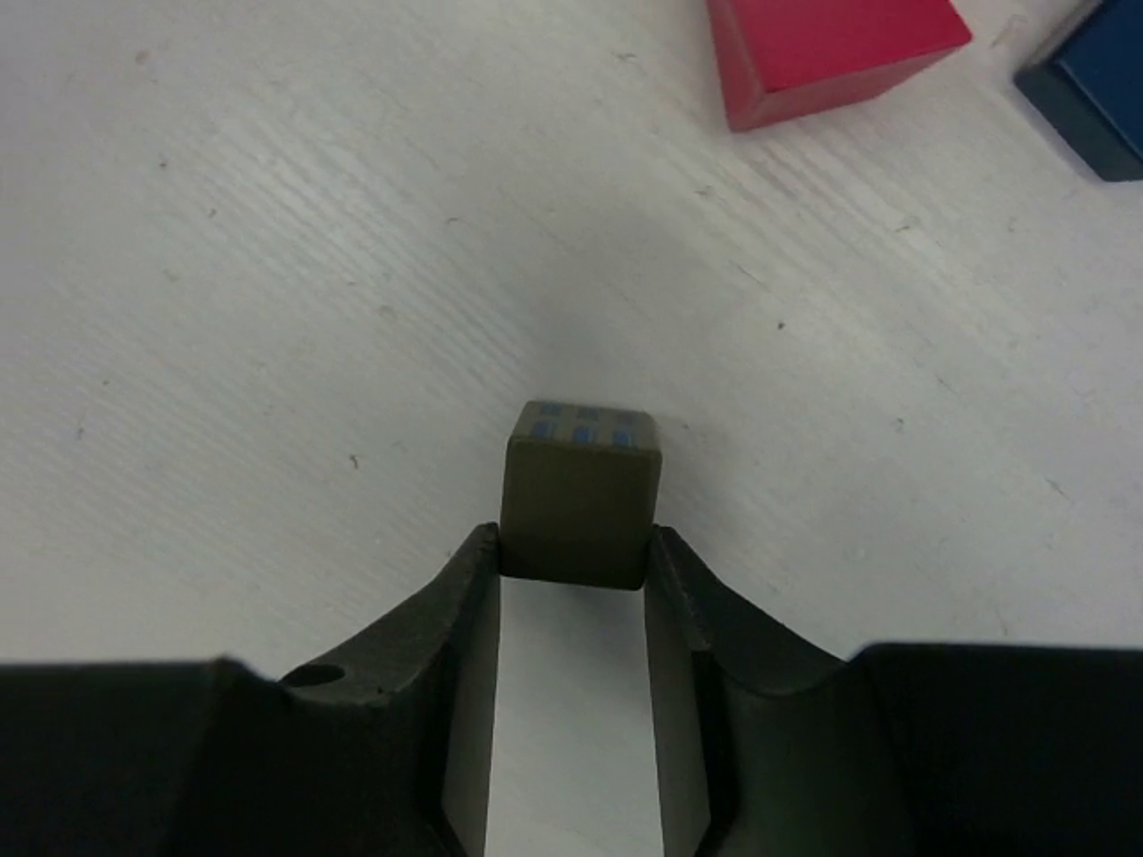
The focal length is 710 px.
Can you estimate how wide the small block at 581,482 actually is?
Close to 2.9 centimeters.
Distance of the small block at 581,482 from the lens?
I'd estimate 13.1 centimeters.
